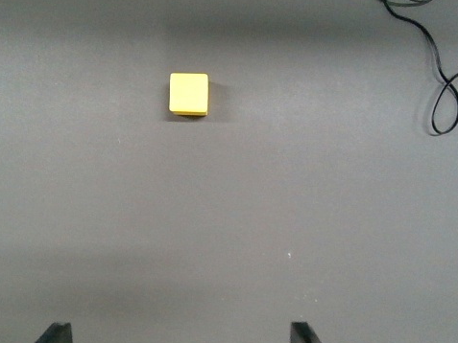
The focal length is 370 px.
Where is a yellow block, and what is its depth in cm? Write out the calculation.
Location: (188, 87)
Edges: (188, 115), (189, 74)
Apparent span = √((189 - 188)² + (115 - 74)²) = 41 px
True span ≈ 5.4 cm
Depth = focal length · true span / apparent span = 370 · 5.4 / 41 = 48.7 cm
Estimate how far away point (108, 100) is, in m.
0.545
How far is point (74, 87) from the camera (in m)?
0.545
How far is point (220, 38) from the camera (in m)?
0.526
